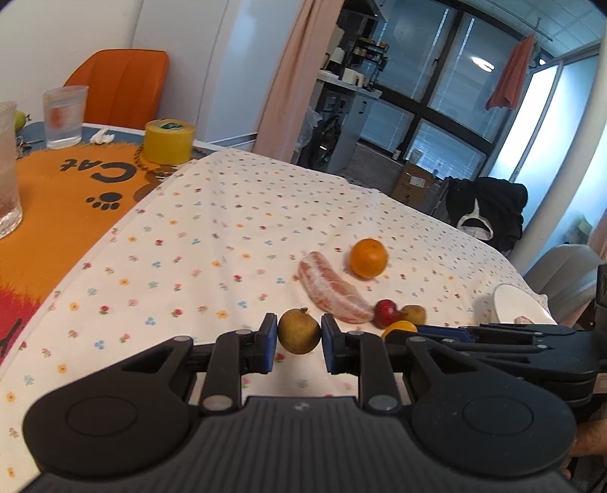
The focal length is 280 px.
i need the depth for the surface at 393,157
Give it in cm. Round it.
260 centimetres.
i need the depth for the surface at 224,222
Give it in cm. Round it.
29 centimetres.
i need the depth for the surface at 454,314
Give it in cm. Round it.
30 centimetres.
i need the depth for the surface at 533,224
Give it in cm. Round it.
103 centimetres.
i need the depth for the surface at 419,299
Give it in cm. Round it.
30 centimetres.
